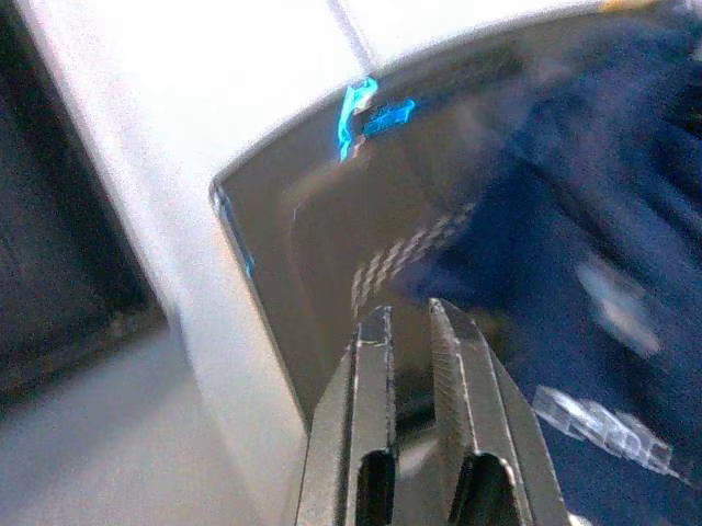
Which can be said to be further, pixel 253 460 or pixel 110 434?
pixel 253 460

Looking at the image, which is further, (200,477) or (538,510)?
(200,477)

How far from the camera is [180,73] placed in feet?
1.888

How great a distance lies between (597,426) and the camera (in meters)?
0.205

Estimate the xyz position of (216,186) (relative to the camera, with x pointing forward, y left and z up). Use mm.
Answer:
(474, 146, 80)

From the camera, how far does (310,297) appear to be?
0.420m

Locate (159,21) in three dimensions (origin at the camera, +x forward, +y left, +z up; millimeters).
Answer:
(574, 251, 311)

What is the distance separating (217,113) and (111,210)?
0.188m

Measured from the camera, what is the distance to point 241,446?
621mm

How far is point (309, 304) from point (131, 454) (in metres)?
0.229

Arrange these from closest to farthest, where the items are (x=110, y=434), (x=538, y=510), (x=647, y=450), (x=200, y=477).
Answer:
(x=538, y=510) < (x=647, y=450) < (x=110, y=434) < (x=200, y=477)

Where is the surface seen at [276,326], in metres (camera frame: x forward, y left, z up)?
(0.423, 0.073, -0.061)

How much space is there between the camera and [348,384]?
8.1cm

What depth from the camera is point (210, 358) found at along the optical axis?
1.981 feet

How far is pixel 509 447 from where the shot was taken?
0.069m

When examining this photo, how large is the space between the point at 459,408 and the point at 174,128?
0.596 meters

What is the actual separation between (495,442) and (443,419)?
16mm

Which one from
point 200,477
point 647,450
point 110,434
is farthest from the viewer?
point 200,477

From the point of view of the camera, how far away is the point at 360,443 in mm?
70

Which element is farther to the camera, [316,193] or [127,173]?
[127,173]

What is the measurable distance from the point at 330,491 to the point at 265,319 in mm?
374

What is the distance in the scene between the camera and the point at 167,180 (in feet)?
1.911

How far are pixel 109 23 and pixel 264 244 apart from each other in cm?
40.2
